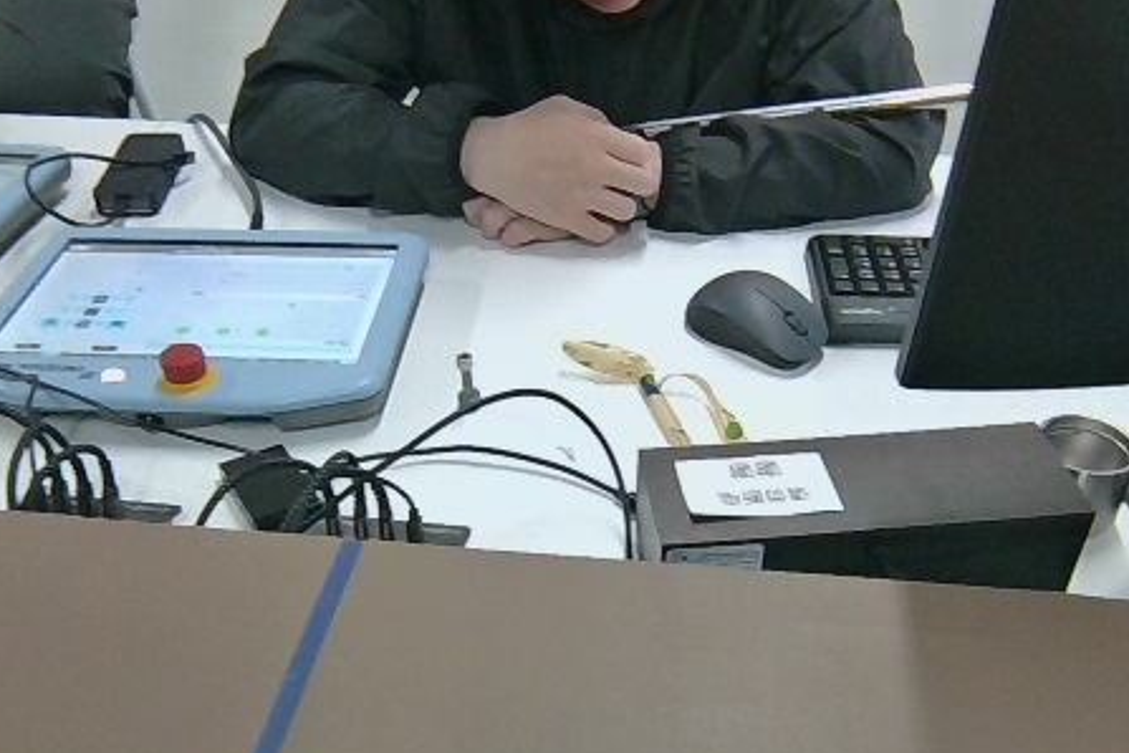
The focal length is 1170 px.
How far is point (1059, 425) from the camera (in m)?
0.68
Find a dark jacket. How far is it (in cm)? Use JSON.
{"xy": [400, 41], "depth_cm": 101.2}
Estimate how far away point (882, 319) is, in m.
0.83
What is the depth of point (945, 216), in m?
0.50
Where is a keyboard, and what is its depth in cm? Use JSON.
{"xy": [865, 274], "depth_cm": 87.8}
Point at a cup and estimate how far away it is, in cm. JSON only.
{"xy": [1097, 451], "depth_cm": 68.0}
